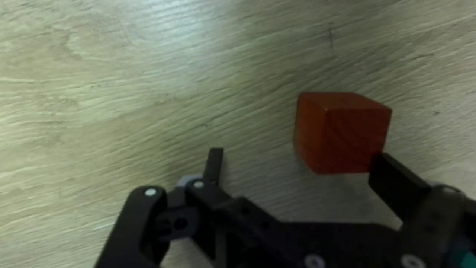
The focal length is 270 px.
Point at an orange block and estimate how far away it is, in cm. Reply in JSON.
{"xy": [343, 121], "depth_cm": 14.4}
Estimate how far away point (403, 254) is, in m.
0.072
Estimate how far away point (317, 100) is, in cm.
16.0
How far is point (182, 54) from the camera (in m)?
0.163
